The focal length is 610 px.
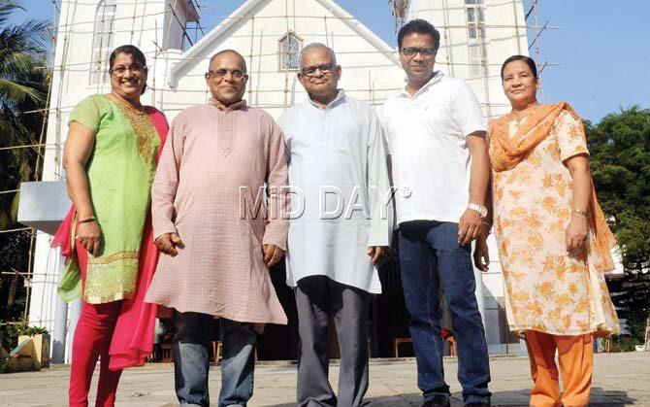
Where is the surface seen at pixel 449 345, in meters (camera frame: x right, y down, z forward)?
(2.25, 2.56, 11.02)

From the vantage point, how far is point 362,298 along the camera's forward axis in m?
2.70

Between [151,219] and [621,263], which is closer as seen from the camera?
[151,219]

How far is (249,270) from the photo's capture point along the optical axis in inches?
102

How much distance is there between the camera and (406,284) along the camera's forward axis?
2867 millimetres

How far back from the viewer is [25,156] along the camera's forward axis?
1841 centimetres

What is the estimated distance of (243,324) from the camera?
2594 millimetres

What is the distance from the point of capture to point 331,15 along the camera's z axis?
14516mm

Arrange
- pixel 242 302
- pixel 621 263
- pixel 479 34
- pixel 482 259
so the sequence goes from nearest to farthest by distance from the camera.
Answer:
pixel 242 302 → pixel 482 259 → pixel 479 34 → pixel 621 263

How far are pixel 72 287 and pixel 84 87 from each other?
12569 millimetres

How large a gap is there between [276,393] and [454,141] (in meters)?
2.33

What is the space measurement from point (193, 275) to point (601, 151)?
1850 cm

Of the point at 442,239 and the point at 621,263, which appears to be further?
the point at 621,263

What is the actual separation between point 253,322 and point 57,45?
46.3 feet

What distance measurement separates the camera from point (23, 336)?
35.5ft

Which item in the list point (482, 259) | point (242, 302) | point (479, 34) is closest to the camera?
point (242, 302)

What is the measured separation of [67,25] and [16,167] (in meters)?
6.56

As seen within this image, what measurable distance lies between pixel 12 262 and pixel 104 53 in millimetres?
11594

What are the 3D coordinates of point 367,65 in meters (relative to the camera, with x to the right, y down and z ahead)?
(0.97, -3.17, 14.03)

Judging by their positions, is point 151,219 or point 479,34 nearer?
point 151,219

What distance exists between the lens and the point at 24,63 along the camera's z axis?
57.1 feet

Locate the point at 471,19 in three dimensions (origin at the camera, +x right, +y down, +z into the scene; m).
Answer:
(3.44, -4.30, 14.30)

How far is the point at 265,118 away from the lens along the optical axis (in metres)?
2.84
